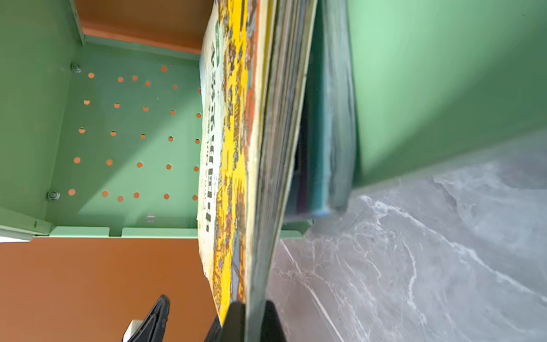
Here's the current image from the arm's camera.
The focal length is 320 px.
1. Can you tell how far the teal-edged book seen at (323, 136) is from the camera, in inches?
Approximately 3.5 in.
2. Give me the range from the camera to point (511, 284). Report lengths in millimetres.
Approximately 178 mm.
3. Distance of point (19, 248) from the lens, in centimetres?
Approximately 69.2 cm.
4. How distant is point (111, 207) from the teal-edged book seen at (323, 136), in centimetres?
Approximately 28.6 cm.
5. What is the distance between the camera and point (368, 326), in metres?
Approximately 0.283 m.
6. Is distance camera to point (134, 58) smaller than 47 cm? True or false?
True.
